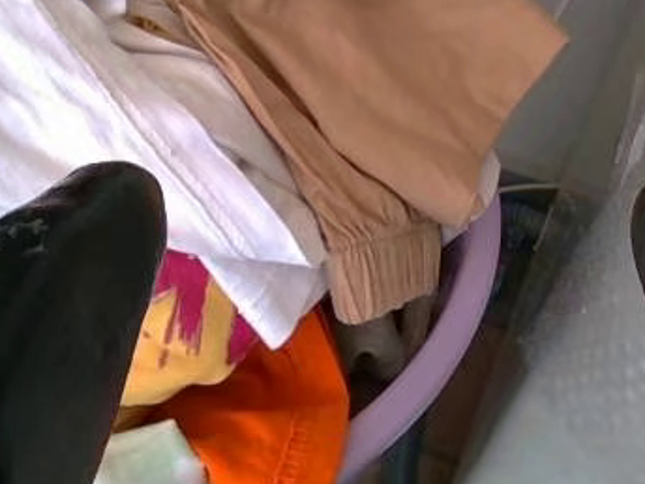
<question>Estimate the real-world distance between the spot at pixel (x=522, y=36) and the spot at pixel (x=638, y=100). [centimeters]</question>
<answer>approx. 6.5 centimeters</answer>
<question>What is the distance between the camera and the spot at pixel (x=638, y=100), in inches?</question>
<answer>approx. 12.6 inches</answer>
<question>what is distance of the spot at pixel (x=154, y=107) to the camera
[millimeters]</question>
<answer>approx. 239 millimeters</answer>
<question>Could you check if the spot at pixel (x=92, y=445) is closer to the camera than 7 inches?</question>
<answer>yes</answer>
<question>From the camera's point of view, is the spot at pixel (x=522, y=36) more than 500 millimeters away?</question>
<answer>no</answer>
